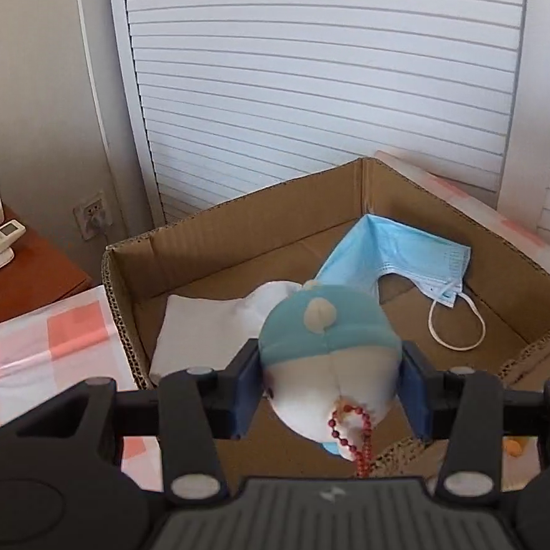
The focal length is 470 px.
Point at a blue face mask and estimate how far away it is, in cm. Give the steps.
Location: (376, 247)
Endpoints: (343, 238), (474, 305)
Size in the image = √((474 − 343)² + (305 − 238)²) = 147 px
Physical size ≈ 11.2 cm
Distance from the camera = focal length × physical size ÷ size in the image = 470 × 11.2 ÷ 147 = 35.8 cm
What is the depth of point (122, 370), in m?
0.32
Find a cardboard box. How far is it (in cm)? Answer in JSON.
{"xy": [276, 233], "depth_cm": 40.9}
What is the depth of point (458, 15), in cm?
44.9
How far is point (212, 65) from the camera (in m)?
0.69
